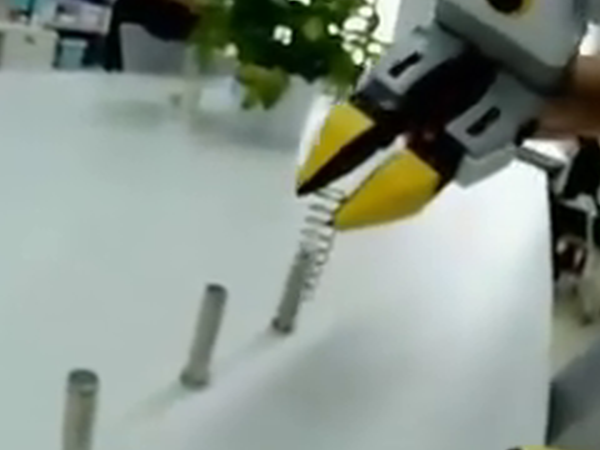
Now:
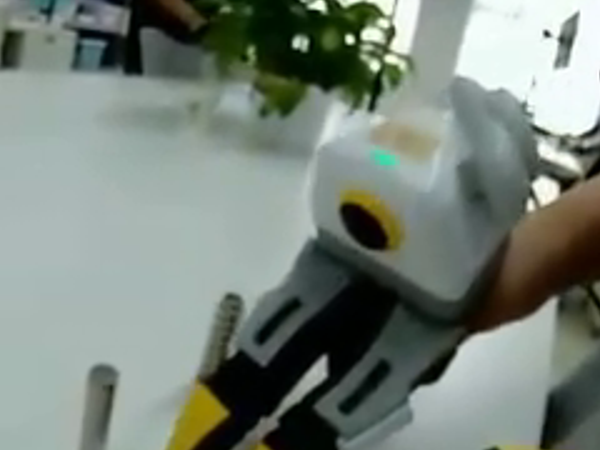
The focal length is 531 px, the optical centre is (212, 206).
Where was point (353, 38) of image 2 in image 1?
[336, 28]
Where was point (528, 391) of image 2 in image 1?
[529, 381]
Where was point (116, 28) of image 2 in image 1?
[96, 27]
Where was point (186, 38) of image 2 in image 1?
[168, 35]
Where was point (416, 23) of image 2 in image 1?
[397, 15]
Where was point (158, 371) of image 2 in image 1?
[142, 376]
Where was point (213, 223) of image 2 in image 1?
[198, 217]
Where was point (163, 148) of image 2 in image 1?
[146, 143]
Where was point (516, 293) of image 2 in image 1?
moved
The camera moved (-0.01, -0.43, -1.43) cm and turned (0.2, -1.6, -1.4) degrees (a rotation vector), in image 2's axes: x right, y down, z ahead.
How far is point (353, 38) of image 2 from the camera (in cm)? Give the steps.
Same point in image 1: (336, 28)
Lens distortion: too large to triangulate
Estimated depth: about 86.5 cm
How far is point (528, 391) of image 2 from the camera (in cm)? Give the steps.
Same point in image 1: (529, 381)
Lens distortion: too large to triangulate
Estimated depth: about 33.7 cm
